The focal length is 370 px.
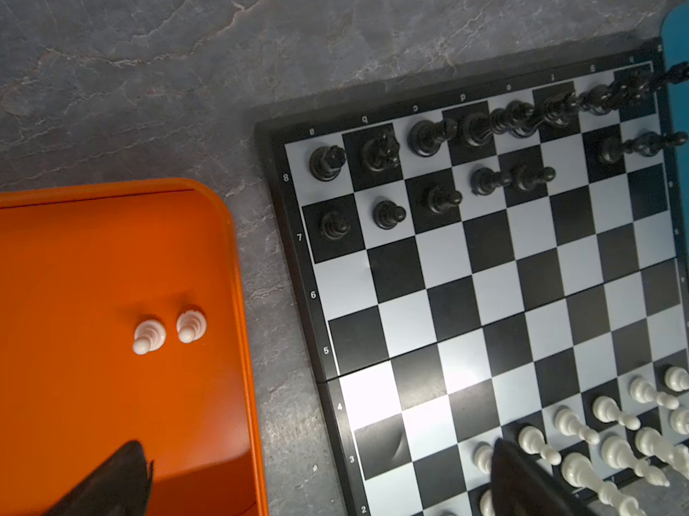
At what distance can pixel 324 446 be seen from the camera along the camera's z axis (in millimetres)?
235

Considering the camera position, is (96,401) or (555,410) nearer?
(96,401)

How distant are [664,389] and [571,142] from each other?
0.18 m

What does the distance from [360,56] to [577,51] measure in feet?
0.51

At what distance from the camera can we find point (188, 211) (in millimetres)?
199

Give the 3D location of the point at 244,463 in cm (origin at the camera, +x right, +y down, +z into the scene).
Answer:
(-6.0, 11.3, 21.8)

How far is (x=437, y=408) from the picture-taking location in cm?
23.5

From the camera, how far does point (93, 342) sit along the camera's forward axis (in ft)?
0.63

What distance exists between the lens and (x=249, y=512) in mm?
219

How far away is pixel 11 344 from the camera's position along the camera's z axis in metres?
0.18

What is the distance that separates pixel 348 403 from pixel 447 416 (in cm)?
6.6

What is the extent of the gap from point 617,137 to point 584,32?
2.84 inches

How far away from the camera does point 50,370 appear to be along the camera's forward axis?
0.19 m

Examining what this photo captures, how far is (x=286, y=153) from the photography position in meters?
0.20

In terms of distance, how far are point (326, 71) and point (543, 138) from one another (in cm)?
14.1

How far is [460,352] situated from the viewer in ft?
0.77

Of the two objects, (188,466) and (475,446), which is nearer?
(188,466)

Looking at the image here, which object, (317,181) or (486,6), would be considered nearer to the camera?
(317,181)

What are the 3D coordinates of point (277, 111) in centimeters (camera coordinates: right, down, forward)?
(-4.0, -8.0, 21.1)

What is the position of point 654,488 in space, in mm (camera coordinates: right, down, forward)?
(242, 169, 311)

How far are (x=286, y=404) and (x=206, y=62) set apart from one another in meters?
0.19
